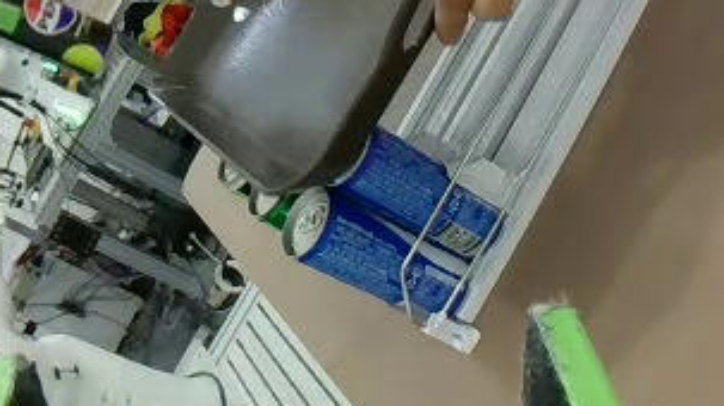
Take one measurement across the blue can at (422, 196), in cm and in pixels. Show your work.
Actual size: about 5.0 cm
Opposite edges: (404, 228), (442, 164)
Apparent size = sqrt((442 - 404)^2 + (228 - 164)^2) = 74 px
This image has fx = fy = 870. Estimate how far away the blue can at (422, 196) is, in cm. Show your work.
Depth = focal length * actual size / apparent size = 870 * 5.0 / 74 = 58.8 cm
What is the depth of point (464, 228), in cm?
59.9
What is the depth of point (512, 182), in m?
0.633
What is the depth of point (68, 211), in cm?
300.6
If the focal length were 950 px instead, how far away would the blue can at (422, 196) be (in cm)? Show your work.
Depth = focal length * actual size / apparent size = 950 * 5.0 / 74 = 64.2 cm
